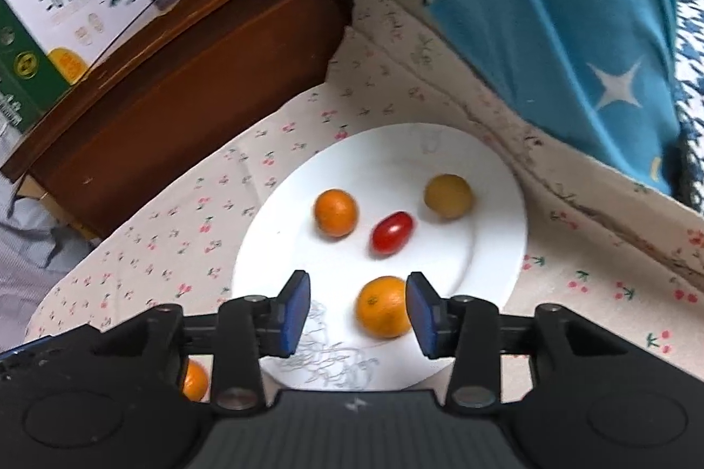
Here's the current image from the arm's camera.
Suppose the white plate located at <500, 212> and a cup placed at the exact middle of the image trade positions. Which way does the white plate located at <500, 212> travel, left or right?
Left.

If this photo were flipped top-to-bottom, on which side would the white plate located at <500, 212> appear, left or right?
Right.

